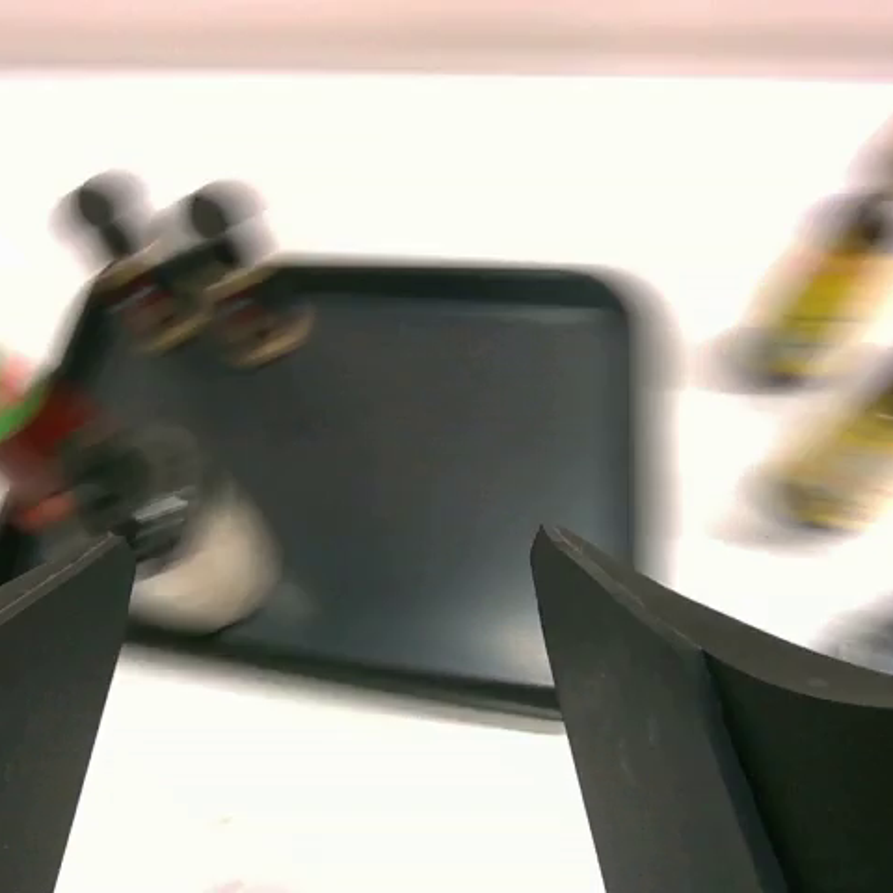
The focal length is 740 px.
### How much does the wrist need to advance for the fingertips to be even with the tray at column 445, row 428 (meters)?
0.186 m

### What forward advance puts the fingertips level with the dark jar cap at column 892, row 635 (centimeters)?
2.2 cm

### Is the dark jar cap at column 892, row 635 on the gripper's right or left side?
right

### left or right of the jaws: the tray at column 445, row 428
right

